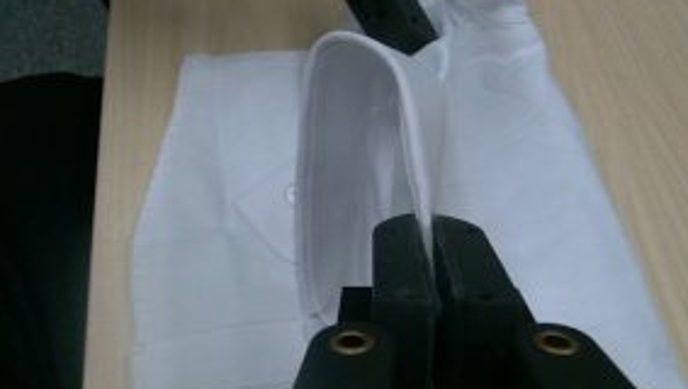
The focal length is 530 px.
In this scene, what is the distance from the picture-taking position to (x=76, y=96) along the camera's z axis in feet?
1.22

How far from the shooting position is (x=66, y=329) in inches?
11.57

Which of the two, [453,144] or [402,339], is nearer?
[402,339]

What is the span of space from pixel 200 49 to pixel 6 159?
5.54 inches

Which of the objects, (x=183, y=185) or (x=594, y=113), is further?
(x=594, y=113)

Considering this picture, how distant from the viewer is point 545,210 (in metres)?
0.26

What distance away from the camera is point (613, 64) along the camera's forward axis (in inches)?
12.46

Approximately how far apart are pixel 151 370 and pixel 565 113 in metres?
0.24

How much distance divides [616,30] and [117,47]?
297 mm

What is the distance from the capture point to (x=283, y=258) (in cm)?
23.3

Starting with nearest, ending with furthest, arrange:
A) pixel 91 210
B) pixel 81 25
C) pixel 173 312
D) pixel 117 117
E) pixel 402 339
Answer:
pixel 402 339
pixel 173 312
pixel 117 117
pixel 91 210
pixel 81 25

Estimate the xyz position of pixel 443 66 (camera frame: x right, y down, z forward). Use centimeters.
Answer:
(5.7, -7.3, 30.3)

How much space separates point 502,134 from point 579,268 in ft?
0.27

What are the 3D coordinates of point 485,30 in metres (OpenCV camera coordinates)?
(0.085, -0.099, 0.319)

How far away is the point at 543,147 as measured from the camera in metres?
0.28

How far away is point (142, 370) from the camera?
210 mm

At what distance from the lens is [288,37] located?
0.31 m

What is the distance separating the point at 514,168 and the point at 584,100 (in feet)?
0.23

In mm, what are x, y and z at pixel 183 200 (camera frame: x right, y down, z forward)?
(-73, 3, 247)

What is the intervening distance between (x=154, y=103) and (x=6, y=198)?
4.61 inches

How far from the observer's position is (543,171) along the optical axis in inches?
10.70

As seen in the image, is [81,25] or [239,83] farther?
[81,25]

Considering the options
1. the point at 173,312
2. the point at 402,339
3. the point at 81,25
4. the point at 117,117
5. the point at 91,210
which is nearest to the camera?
the point at 402,339
